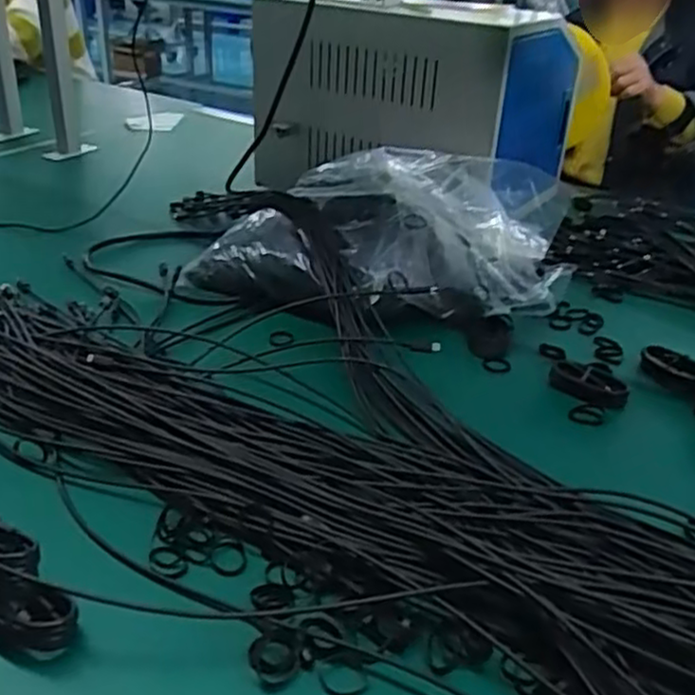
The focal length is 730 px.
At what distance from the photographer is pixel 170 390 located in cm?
63.0

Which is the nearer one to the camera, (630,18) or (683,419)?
(683,419)

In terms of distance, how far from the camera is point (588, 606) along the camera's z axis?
0.44m

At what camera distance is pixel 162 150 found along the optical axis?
1399 millimetres

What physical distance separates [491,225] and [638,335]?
8.01 inches

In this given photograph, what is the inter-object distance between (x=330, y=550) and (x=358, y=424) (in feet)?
0.48

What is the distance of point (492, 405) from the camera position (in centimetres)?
69.8

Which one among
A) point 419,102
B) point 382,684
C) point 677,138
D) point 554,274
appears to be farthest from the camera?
point 677,138

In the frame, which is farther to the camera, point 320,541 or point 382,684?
point 320,541

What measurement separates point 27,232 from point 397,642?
765 millimetres

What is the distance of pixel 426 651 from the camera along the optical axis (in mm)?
443

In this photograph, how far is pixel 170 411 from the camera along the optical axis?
0.61 meters

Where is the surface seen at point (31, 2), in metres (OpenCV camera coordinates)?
(-0.729, -0.797, 1.654)

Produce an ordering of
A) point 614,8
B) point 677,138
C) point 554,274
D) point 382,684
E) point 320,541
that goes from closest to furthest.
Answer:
point 382,684 → point 320,541 → point 554,274 → point 677,138 → point 614,8

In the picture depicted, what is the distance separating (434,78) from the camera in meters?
0.92

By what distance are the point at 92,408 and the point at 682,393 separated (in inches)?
21.31

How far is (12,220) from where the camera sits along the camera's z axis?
984 millimetres

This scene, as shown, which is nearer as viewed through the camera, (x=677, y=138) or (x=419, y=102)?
(x=419, y=102)

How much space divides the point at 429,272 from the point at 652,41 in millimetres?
853

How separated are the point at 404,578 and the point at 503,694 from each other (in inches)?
3.57

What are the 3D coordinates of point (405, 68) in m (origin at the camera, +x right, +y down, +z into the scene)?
(0.075, -0.362, 0.941)

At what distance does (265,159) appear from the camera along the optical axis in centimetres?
107.8

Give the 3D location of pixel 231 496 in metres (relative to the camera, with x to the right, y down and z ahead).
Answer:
(-0.084, 0.108, 0.529)
